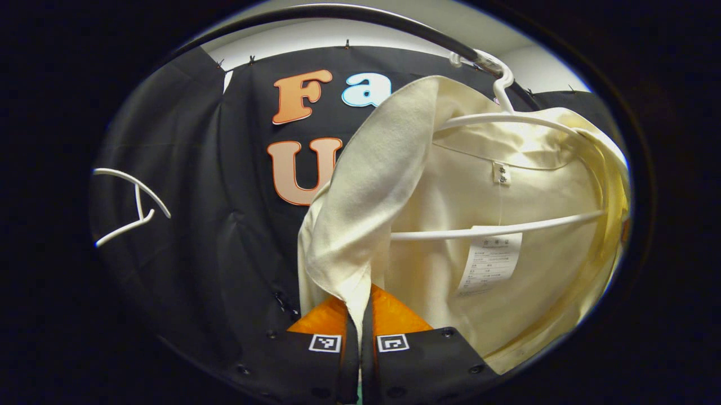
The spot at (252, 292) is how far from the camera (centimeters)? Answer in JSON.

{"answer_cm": 74.1}

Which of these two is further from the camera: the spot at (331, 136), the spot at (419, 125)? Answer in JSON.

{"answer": "spot at (331, 136)"}

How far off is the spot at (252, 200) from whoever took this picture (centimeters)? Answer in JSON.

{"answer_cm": 82.3}

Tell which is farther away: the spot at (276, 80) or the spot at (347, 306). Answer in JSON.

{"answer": "spot at (276, 80)"}

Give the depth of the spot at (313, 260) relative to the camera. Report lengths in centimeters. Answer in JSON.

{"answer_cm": 8.9}

